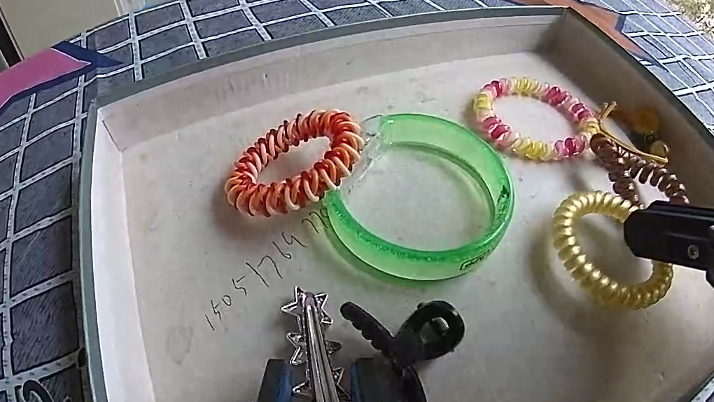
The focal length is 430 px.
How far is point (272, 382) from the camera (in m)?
0.104
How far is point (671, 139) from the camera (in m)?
0.176
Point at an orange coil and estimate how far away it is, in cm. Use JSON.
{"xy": [253, 197], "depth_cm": 15.3}
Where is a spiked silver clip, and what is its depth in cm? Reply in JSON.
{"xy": [311, 346], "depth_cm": 13.4}
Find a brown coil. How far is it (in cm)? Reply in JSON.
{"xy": [626, 169], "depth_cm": 16.1}
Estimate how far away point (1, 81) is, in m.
0.268
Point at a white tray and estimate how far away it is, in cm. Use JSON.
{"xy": [552, 381], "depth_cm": 13.0}
